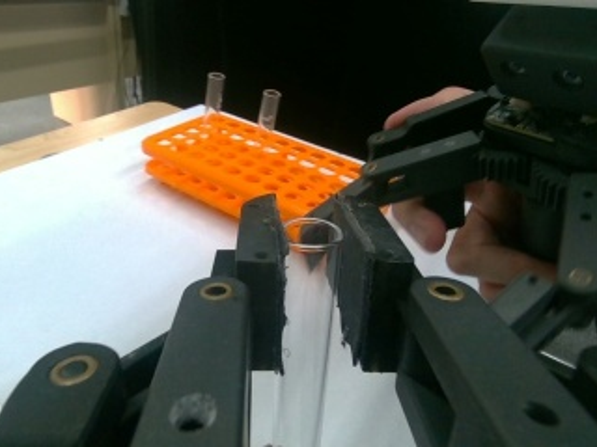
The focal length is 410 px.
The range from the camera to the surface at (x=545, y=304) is 12 cm.
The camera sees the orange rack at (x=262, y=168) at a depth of 39 cm.
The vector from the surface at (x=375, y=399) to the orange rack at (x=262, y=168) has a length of 23 cm.
